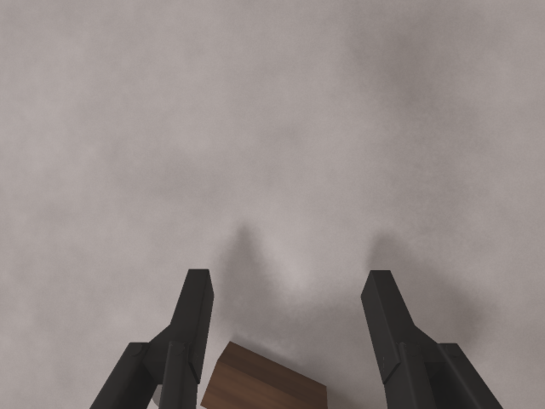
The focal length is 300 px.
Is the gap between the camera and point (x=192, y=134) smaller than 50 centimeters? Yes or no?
yes

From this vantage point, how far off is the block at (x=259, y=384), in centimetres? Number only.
17.0

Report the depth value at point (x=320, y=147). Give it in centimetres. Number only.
19.1

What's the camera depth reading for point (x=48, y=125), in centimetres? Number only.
21.9

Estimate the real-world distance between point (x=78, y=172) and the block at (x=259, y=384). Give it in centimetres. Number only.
18.5

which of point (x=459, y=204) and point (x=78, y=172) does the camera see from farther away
point (x=78, y=172)

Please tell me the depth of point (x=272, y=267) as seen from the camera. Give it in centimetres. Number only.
19.5

